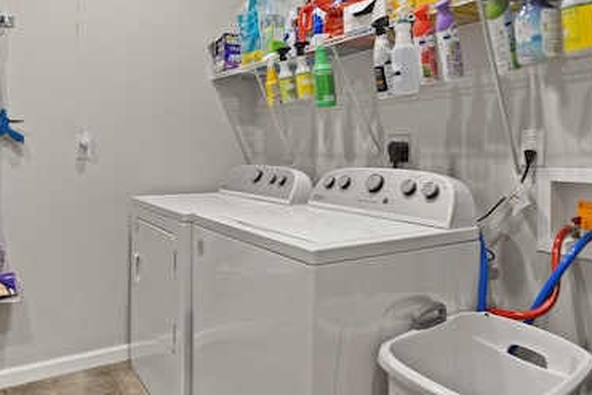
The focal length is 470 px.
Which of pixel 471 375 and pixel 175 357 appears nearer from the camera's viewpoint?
pixel 471 375

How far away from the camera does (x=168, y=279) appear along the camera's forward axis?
1867 mm

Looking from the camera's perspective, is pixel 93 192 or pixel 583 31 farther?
pixel 93 192

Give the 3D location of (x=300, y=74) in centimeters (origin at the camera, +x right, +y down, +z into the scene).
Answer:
(1, -50, 187)

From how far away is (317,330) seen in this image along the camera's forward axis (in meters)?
1.16

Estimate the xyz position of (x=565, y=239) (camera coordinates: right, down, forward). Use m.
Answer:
(0.74, 0.11, 1.38)

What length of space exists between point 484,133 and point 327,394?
3.22 feet

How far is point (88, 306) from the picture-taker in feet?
7.79

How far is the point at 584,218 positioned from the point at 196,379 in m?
1.34

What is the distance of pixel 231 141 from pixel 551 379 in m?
1.98

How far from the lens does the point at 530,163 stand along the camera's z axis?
57.9 inches

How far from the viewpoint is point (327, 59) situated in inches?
71.3

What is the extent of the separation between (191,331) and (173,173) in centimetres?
106

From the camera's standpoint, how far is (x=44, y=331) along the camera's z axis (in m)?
2.26

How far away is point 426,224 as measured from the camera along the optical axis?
4.93 feet

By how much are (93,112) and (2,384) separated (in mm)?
1362

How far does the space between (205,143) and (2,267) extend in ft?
3.93

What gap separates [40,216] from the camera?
2206 mm

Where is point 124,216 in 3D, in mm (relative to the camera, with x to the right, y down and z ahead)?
(-919, 98, 2427)

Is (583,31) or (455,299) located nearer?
(583,31)

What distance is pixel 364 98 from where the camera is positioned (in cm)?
206

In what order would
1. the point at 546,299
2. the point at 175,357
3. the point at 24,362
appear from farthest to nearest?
the point at 24,362, the point at 175,357, the point at 546,299

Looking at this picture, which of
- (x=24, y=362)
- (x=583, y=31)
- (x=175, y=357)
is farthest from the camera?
(x=24, y=362)
